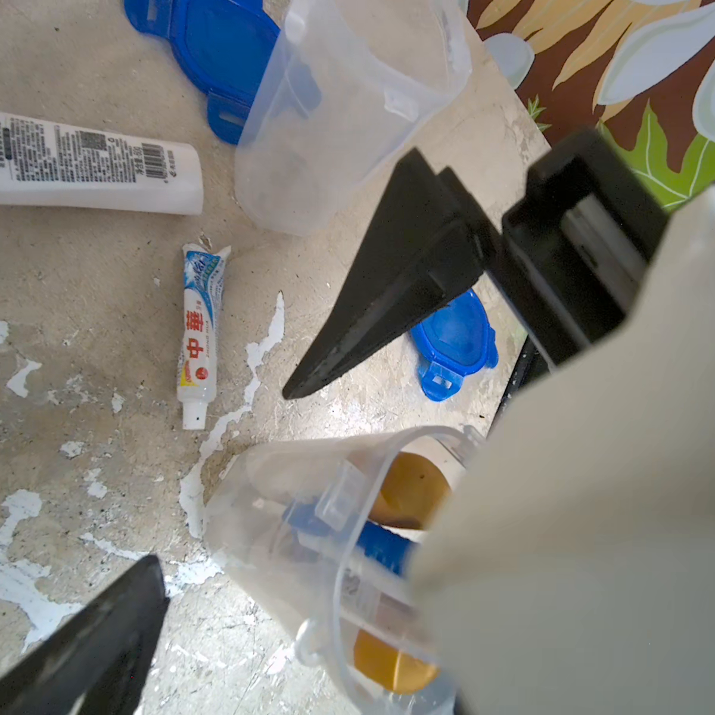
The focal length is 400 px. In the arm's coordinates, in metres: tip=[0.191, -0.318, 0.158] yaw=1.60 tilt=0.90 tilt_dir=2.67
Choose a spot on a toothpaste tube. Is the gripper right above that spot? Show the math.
Toothpaste tube: pixel (205, 264)
Where the gripper would land: (230, 530)
Error right in the image ~ -0.024 m
Error up in the image ~ 0.130 m
Image right, in the arm's axes = (cos(yaw), sin(yaw)) = (cos(1.60), sin(1.60)) = (-0.029, 1.000)
Image up, in the arm's axes = (-sin(yaw), cos(yaw)) = (-1.000, -0.029)
Move = error right * image right + error up * image up = -0.024 * (-0.029, 1.000) + 0.130 * (-1.000, -0.029) = (-0.129, -0.028) m
Target = tip + move = (0.191, -0.318) + (-0.129, -0.028) = (0.062, -0.346) m
Length of the move = sqrt((-0.129)**2 + (-0.028)**2) = 0.132 m
Lined up (within 0.02 m)? 0.132 >= 0.02, so no
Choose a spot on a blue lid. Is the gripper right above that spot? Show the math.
Blue lid: pixel (455, 338)
Where the gripper would land: (230, 530)
Error right in the image ~ 0.175 m
Error up in the image ~ 0.126 m
Image right, in the arm's axes = (cos(yaw), sin(yaw)) = (cos(1.60), sin(1.60)) = (-0.029, 1.000)
Image up, in the arm's axes = (-sin(yaw), cos(yaw)) = (-1.000, -0.029)
Move = error right * image right + error up * image up = 0.175 * (-0.029, 1.000) + 0.126 * (-1.000, -0.029) = (-0.131, 0.171) m
Target = tip + move = (0.191, -0.318) + (-0.131, 0.171) = (0.060, -0.147) m
Length of the move = sqrt((-0.131)**2 + 0.171**2) = 0.215 m
Lined up (within 0.02 m)? 0.215 >= 0.02, so no
